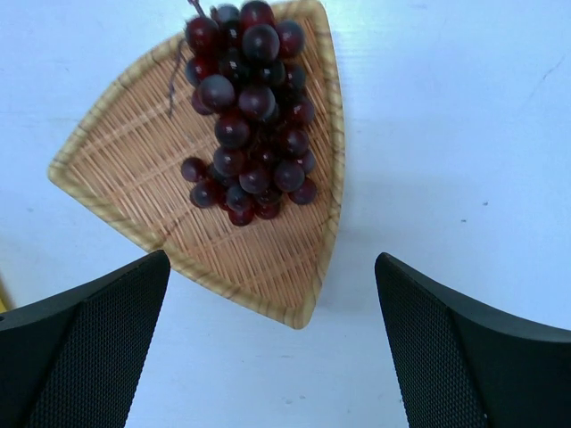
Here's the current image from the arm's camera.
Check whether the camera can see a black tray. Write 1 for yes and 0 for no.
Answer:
0
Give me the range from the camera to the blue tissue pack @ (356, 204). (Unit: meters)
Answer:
No blue tissue pack in view.
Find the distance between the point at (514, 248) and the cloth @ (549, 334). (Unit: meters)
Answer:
Can't see any cloth.
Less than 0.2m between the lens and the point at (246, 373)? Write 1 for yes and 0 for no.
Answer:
0
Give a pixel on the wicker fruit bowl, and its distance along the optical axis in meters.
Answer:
(125, 169), 0.270m
